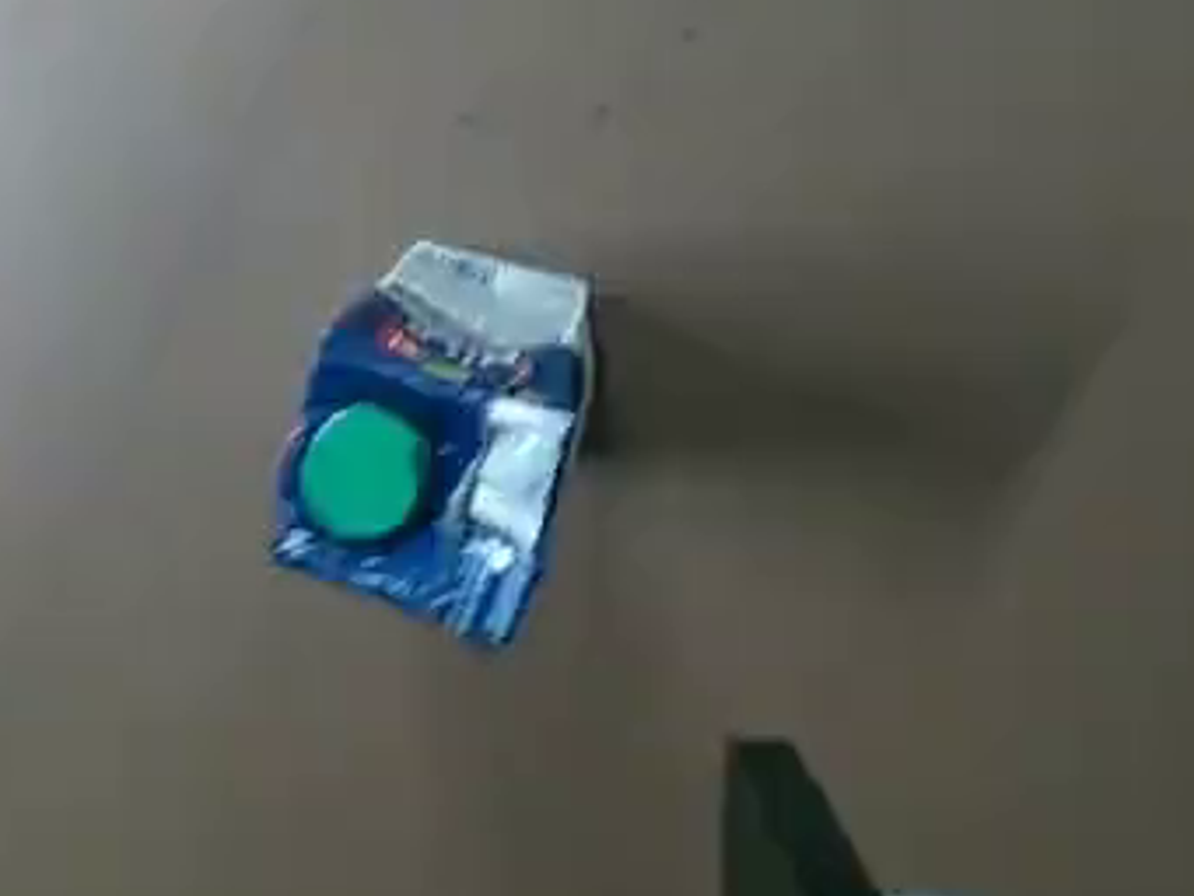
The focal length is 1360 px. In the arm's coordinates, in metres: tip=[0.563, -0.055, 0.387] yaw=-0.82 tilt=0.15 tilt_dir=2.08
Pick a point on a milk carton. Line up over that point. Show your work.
Milk carton: at (439, 442)
Going straight down, the gripper lands at: (487, 432)
Gap right in the image ≈ -0.013 m
Gap up in the image ≈ -0.004 m
Image right, in the arm's axes = (cos(yaw), sin(yaw)) = (cos(-0.82), sin(-0.82)) = (0.682, -0.731)
Image up, in the arm's axes = (-sin(yaw), cos(yaw)) = (0.731, 0.682)
Move = gap right × image right + gap up × image up = -0.013 × (0.682, -0.731) + (-0.004) × (0.731, 0.682) = (-0.012, 0.007) m
New position = tip + move = (0.563, -0.055) + (-0.012, 0.007) = (0.551, -0.048) m
Length of the move = √((-0.012)² + 0.007²) = 0.014 m
Lined up to begin with (within 0.02 m)? 0.014 < 0.02, so yes
